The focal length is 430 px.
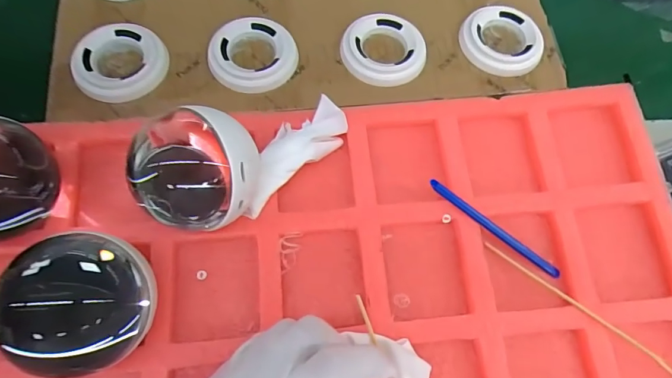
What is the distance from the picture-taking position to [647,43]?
0.417 metres

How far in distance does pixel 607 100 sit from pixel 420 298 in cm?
20.8

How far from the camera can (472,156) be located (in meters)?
0.313

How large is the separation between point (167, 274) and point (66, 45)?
219 millimetres

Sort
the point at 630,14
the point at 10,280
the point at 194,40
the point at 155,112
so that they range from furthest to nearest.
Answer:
1. the point at 630,14
2. the point at 194,40
3. the point at 155,112
4. the point at 10,280

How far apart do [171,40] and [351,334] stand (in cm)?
27.6

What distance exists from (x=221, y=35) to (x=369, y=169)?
6.63 inches

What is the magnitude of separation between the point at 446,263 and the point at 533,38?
0.221 m

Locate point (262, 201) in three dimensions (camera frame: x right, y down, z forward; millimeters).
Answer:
(-51, 8, 291)

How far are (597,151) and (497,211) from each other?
91mm

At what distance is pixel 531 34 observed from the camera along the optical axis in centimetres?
37.5

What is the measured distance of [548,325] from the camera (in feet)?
0.901

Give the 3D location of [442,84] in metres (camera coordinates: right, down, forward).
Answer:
(0.090, -0.088, 0.360)

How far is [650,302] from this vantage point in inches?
10.95

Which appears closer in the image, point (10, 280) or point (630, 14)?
point (10, 280)

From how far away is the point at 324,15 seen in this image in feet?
1.254

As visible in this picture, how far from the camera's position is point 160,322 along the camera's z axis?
263 millimetres

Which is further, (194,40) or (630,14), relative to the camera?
(630,14)

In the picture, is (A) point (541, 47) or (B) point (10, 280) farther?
(A) point (541, 47)

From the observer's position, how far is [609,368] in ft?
0.877

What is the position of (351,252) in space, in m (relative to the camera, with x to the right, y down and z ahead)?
(0.010, 0.043, 0.291)

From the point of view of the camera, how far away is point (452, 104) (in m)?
0.325

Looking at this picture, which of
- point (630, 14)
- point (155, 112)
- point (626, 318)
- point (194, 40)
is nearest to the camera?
point (626, 318)
